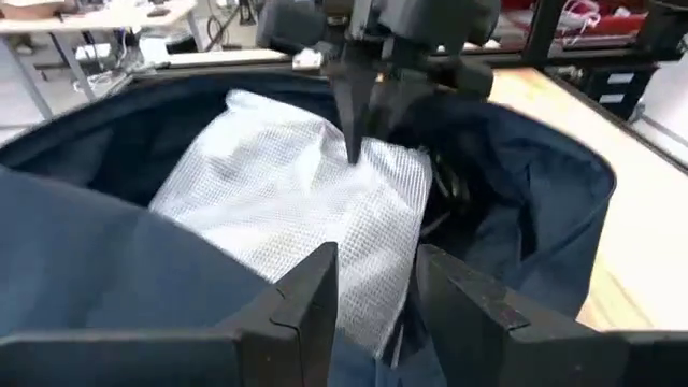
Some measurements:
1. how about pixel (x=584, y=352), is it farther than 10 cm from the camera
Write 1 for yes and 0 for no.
0
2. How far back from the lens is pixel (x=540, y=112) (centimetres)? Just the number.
50.9
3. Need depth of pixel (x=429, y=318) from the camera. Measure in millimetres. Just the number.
92
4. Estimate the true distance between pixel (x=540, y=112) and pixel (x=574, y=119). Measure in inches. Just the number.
1.8
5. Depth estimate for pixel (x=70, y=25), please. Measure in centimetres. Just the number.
208.9
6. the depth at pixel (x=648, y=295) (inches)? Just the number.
10.4
